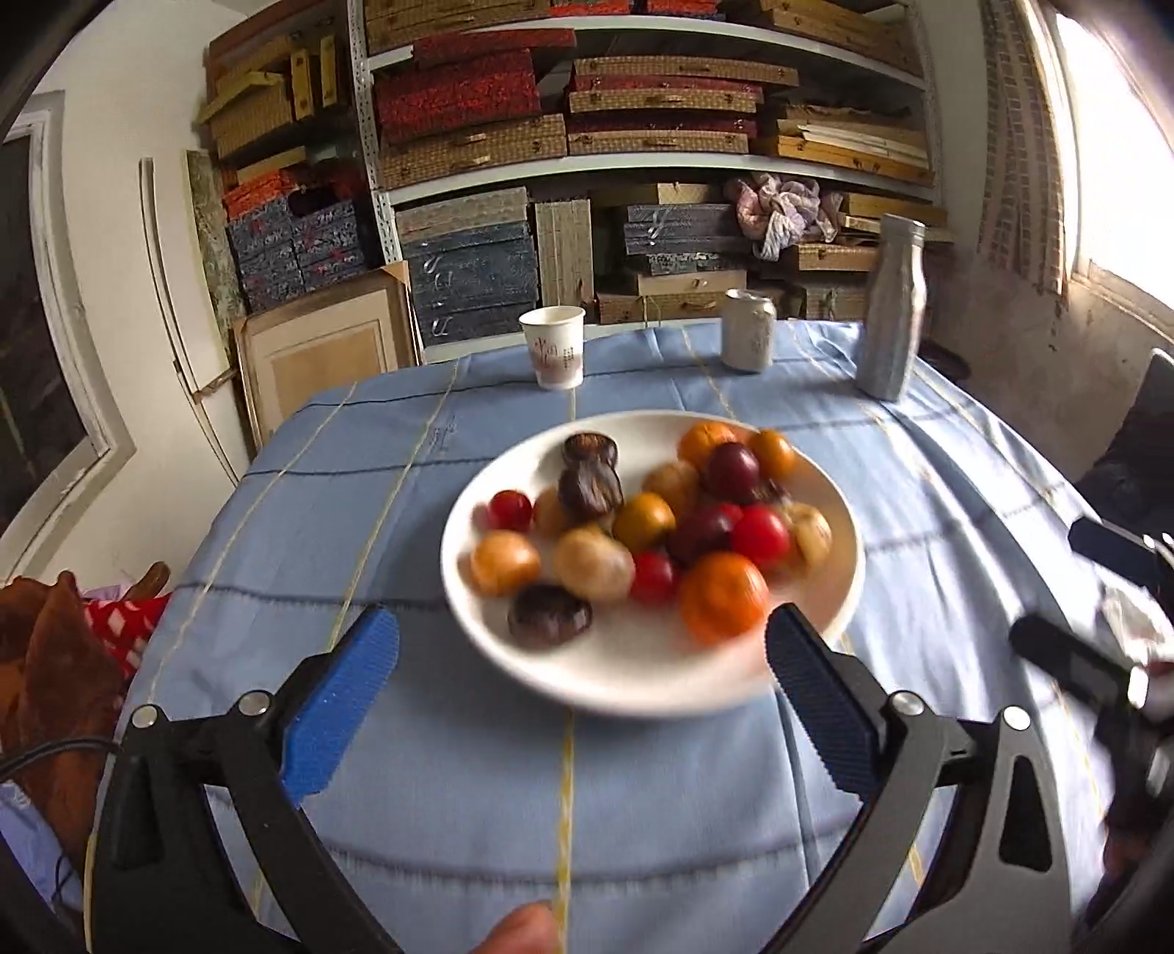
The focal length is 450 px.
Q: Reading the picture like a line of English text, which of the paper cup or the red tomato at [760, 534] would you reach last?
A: The red tomato.
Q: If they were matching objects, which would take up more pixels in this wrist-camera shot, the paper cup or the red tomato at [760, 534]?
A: The red tomato.
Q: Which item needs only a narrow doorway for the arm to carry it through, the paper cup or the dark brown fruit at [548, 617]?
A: The dark brown fruit.
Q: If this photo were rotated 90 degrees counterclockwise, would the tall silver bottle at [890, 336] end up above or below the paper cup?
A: Above.
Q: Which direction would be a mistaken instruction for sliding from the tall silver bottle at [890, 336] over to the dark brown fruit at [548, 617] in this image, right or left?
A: Right.
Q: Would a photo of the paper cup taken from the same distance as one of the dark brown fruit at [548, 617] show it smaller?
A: No.
